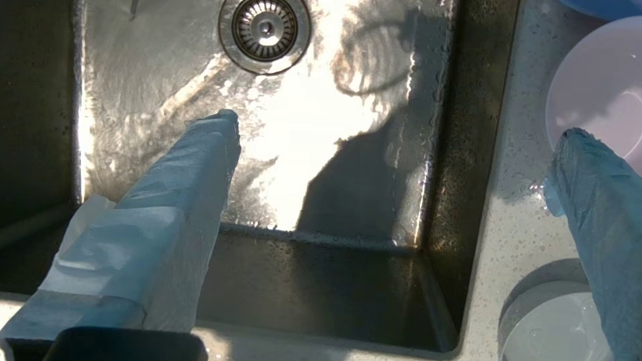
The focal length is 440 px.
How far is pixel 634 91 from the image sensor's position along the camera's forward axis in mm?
306

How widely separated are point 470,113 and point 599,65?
0.13 m

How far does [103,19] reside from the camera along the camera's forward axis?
1.862ft

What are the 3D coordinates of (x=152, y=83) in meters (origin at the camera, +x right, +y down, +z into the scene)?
(-0.218, -0.127, 0.582)

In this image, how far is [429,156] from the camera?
1.797 feet

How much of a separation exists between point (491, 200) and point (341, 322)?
0.616 ft

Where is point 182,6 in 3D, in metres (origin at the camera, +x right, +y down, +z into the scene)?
(-0.174, -0.221, 0.558)

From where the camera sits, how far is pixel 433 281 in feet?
1.62

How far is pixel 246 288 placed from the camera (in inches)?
18.59

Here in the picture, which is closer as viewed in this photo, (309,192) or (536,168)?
(536,168)

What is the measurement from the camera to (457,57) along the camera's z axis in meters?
0.50

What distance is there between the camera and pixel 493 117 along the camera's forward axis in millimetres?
347

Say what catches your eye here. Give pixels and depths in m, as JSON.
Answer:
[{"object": "pink bowl", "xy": [640, 101], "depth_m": 0.307}, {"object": "sink", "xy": [259, 137], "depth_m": 0.579}, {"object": "counter", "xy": [516, 200], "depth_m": 0.337}, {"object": "whitish bowl", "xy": [546, 337], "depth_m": 0.354}]

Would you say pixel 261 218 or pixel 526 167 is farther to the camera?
pixel 261 218

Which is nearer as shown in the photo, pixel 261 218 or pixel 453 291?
pixel 453 291

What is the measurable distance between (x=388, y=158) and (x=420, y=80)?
0.346 ft

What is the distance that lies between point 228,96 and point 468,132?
1.026 ft

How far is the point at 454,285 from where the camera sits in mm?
410
